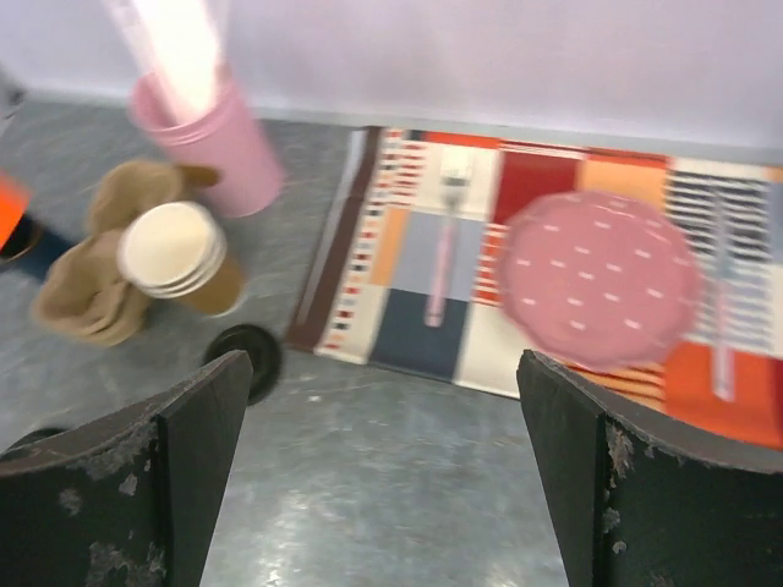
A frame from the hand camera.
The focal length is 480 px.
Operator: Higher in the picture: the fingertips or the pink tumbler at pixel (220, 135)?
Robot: the pink tumbler at pixel (220, 135)
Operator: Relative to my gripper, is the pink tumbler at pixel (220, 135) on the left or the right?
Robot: left
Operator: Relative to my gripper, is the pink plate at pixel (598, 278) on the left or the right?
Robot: right
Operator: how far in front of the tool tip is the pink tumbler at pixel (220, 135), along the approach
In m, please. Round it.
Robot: 0.35 metres
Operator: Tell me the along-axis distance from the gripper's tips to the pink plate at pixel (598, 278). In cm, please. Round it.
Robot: 24 centimetres
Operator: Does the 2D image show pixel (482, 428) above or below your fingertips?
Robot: below
